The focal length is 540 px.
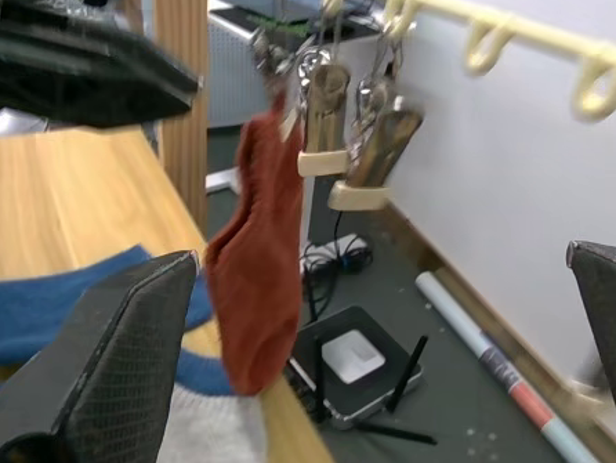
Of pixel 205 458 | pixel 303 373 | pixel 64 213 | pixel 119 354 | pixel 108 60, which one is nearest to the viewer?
pixel 119 354

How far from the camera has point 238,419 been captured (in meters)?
0.33

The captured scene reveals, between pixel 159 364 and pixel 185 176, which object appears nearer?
pixel 159 364

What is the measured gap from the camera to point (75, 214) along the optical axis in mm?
474

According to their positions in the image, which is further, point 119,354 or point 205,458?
point 205,458

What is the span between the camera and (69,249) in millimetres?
439

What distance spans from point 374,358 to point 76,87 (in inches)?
40.69

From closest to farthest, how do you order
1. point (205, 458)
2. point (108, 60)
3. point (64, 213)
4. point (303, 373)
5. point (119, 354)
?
point (119, 354) < point (108, 60) < point (205, 458) < point (64, 213) < point (303, 373)

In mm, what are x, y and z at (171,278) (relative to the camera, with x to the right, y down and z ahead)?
(-23, 8, 94)

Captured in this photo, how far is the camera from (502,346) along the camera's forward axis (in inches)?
49.22

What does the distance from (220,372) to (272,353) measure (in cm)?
4.6

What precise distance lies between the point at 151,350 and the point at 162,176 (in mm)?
473

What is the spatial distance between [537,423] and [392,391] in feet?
1.12

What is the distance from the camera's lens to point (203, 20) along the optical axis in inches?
18.70

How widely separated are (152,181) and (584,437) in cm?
103.4

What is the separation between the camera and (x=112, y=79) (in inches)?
6.28

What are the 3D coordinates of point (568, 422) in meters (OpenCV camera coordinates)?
(0.549, 0.402, 1.120)

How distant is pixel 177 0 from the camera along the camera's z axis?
0.46 m

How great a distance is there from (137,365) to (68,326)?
0.01 metres

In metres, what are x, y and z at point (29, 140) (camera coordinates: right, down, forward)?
(-0.285, -0.094, 0.565)

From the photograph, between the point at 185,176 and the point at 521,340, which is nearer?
the point at 185,176

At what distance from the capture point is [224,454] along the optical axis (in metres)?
0.31

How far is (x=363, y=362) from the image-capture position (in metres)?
1.12
